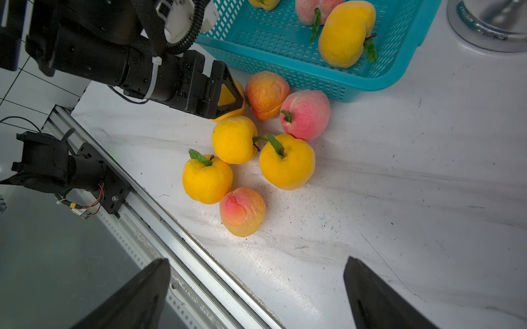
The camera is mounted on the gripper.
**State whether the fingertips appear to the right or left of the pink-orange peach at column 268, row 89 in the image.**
Left.

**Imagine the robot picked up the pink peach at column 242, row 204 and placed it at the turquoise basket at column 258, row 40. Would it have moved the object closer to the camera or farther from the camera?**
Farther.

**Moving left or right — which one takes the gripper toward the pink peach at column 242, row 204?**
Left.

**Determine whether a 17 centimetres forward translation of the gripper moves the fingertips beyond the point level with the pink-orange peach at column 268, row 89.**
No.

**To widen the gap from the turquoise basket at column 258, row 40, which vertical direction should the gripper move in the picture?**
Down.

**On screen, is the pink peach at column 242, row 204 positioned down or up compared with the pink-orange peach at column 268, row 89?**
Down.

